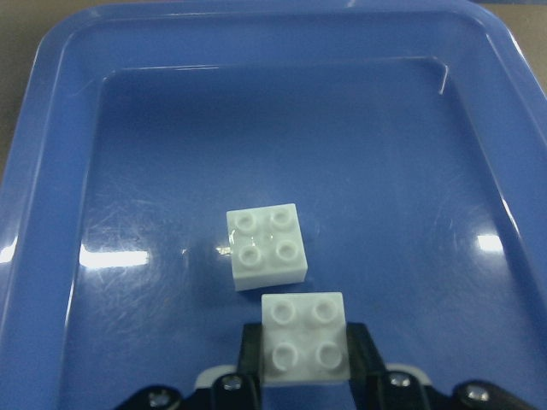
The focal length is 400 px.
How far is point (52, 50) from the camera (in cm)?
21.2
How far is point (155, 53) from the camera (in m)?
0.24
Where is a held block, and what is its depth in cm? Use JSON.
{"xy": [304, 340], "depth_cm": 14.5}
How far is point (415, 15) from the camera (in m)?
0.24
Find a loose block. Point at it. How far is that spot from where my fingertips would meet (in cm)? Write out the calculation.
Where the fingertips would meet: pixel (305, 350), depth ≈ 16.0 cm
Loose block: pixel (266, 247), depth ≈ 17.1 cm
Ahead = object depth - fingertip depth = 17.1 - 16.0 = 1.1 cm
Right of the fingertips ≈ -1.6 cm
Down from the fingertips ≈ -4.1 cm
Total distance = √(ahead² + right² + down²) = √(1.1² + (-1.6)² + (-4.1)²) = 4.5 cm
